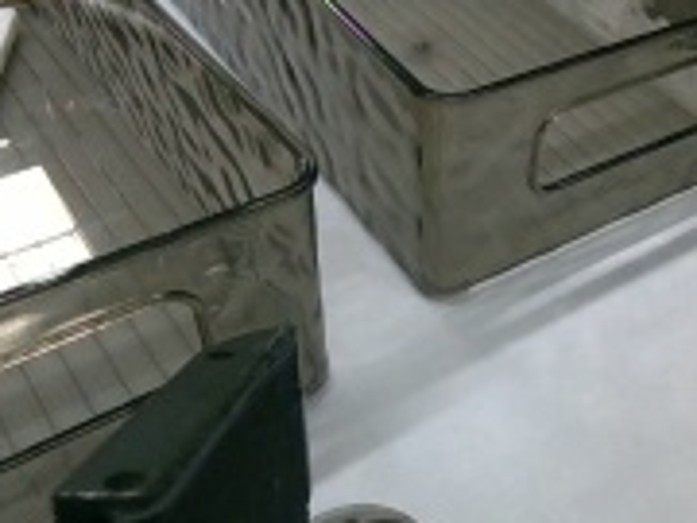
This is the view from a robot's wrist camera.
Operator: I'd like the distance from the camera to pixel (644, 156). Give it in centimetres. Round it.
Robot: 27 centimeters
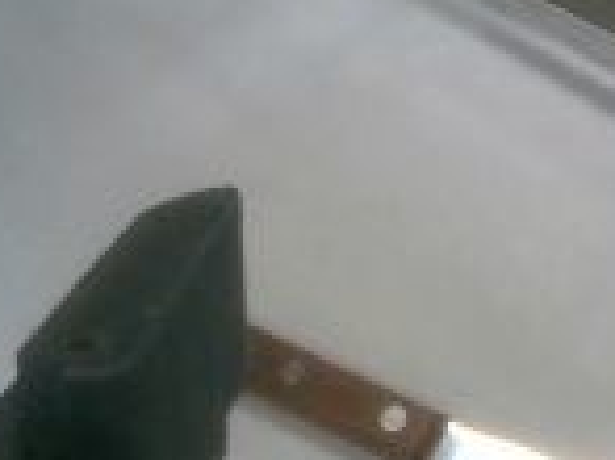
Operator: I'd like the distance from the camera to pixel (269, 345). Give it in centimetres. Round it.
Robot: 22 centimeters
